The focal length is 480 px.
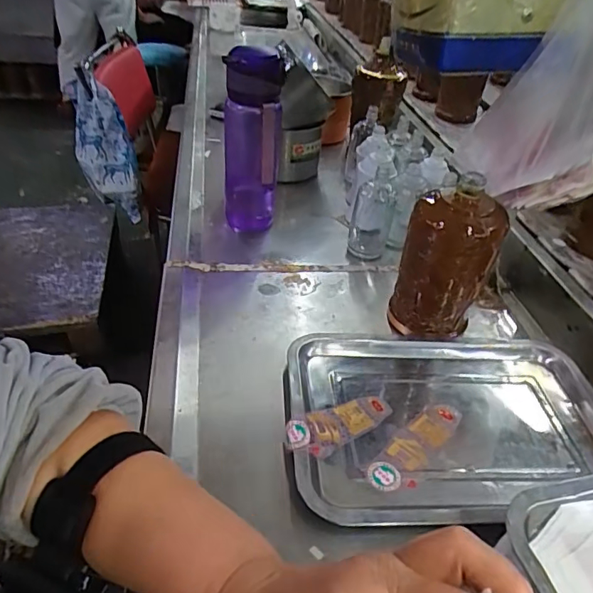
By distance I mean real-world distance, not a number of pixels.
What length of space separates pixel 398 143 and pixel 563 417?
456mm

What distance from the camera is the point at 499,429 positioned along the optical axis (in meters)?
0.454

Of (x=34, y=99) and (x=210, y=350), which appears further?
(x=34, y=99)

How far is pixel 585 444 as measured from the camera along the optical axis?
46.1 centimetres

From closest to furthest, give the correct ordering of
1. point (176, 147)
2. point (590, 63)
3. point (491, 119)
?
point (590, 63), point (491, 119), point (176, 147)

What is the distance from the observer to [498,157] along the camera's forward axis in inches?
18.51

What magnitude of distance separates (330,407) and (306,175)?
0.457 meters

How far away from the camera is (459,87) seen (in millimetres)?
905

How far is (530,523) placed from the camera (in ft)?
1.034

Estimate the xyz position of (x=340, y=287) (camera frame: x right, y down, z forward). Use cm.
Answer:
(5.5, -1.1, 60.0)

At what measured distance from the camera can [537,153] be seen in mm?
447

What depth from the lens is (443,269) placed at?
1.570 ft

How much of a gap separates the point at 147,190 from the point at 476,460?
1.157 meters

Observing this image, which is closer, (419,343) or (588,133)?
(588,133)

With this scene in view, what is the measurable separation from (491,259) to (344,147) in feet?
1.656

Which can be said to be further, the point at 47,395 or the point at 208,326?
the point at 208,326

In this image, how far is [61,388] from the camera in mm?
304

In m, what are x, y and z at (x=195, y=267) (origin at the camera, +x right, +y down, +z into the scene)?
(-0.123, -0.035, 0.590)

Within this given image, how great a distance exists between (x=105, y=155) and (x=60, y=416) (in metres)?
0.877

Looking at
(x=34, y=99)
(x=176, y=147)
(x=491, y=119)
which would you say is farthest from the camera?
(x=34, y=99)

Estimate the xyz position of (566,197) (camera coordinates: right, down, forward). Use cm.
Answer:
(24.2, -8.9, 43.5)

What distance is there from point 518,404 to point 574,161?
9.27 inches

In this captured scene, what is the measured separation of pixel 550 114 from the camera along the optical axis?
0.429m
